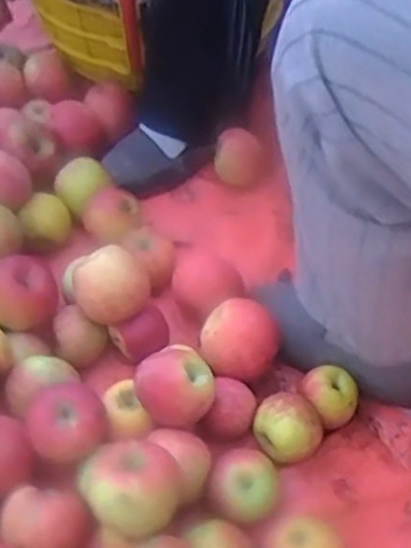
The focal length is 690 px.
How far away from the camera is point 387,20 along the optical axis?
1.344ft

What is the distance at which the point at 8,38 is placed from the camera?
116.4 cm

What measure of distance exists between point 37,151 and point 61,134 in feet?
0.151

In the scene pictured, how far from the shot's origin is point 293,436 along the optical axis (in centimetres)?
68.4

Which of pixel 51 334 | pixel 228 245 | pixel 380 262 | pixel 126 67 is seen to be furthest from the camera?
pixel 126 67

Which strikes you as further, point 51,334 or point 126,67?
point 126,67

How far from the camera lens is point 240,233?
3.038 ft

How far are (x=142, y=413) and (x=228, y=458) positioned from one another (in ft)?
0.347

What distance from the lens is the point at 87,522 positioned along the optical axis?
0.641 meters

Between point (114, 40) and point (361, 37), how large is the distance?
0.680 metres

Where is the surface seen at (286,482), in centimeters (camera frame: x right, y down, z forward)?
(8.5, 21.8, 69.9)

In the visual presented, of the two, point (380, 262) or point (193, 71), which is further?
point (193, 71)

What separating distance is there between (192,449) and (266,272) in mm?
292

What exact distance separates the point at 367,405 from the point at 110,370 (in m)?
0.295

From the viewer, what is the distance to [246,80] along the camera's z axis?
3.246 feet

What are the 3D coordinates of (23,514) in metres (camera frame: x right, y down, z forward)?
(-0.171, 0.224, 0.621)

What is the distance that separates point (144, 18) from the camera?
982mm

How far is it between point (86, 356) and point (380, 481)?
1.151 ft

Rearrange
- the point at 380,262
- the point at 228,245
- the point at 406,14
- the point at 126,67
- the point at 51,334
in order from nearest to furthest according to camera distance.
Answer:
the point at 406,14 → the point at 380,262 → the point at 51,334 → the point at 228,245 → the point at 126,67

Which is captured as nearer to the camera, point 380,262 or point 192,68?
point 380,262

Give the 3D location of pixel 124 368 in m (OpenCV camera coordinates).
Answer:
(-0.094, 0.111, 0.801)

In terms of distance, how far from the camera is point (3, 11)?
1124 millimetres

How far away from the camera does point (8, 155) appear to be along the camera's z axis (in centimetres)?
94.6
